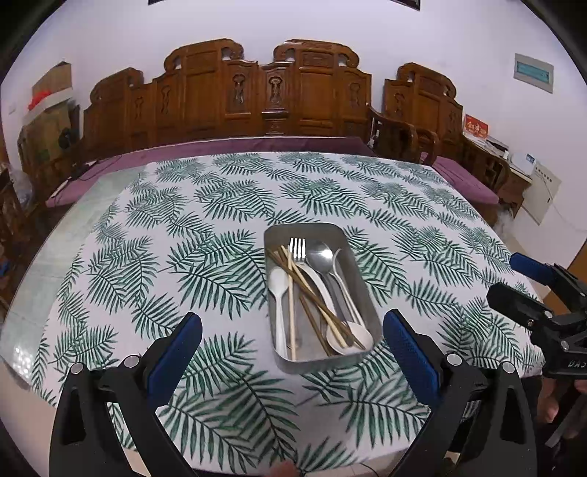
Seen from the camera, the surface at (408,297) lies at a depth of 32.0 cm.
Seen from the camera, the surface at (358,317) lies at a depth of 28.3 cm.
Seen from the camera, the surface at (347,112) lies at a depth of 118.5 cm.
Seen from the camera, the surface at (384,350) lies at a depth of 25.8 cm.
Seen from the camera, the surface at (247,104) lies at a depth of 112.9 cm.
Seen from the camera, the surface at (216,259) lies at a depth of 36.1 cm.
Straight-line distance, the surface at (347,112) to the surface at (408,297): 127.4 cm.
